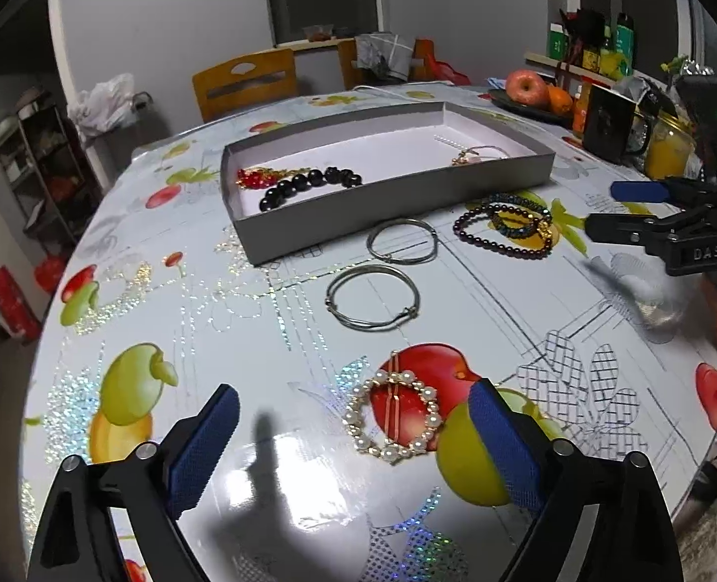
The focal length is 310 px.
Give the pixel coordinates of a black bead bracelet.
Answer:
(309, 185)

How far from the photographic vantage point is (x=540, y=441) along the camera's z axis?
68 millimetres

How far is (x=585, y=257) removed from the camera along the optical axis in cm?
18.3

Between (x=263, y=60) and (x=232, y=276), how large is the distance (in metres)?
1.194

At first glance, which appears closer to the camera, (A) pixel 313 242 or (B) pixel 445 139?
(A) pixel 313 242

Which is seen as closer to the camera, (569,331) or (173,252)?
(569,331)

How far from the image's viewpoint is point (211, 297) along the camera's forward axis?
0.181 m

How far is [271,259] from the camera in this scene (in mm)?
200

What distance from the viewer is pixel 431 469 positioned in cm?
10.5

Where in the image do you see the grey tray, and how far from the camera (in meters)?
(389,197), 0.203 meters

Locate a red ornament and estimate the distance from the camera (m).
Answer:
(254,176), 0.274 m

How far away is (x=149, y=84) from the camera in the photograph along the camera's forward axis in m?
0.839

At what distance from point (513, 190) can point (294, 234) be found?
0.650 ft

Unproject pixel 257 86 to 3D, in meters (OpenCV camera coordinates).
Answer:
(-0.395, -0.821, 0.978)

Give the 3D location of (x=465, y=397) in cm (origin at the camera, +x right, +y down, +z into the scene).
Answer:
(4.8, 4.7, 12.6)

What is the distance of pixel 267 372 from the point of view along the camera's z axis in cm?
14.2

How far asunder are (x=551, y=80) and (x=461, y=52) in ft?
2.736

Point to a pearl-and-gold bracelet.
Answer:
[387,452]

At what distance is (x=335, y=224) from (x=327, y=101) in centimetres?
48.7

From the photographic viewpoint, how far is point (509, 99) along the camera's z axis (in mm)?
468

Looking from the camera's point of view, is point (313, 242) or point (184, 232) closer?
point (313, 242)

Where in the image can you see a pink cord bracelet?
(479, 153)
